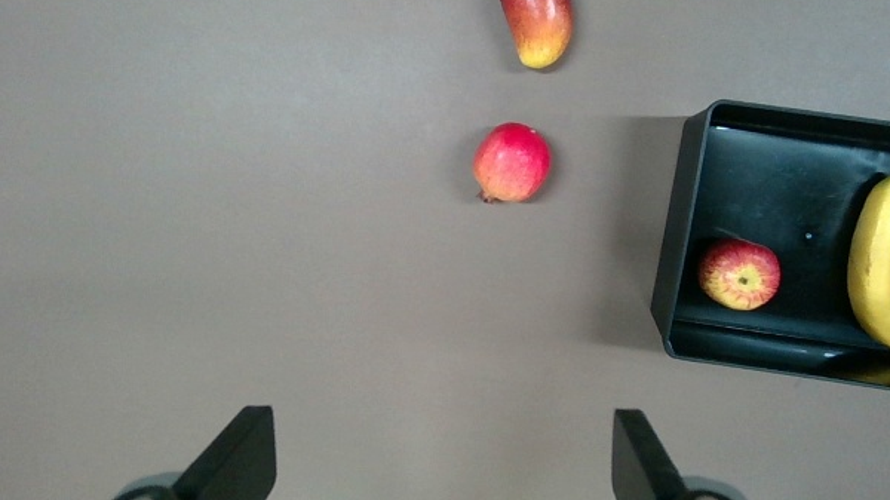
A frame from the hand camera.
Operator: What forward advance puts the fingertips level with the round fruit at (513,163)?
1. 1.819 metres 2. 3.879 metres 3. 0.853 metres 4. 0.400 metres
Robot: 4
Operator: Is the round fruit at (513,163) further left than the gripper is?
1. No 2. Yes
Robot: 1
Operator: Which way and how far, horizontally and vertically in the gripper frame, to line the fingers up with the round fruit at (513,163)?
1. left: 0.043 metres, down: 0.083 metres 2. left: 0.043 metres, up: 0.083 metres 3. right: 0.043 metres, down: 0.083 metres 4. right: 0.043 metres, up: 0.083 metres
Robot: 4
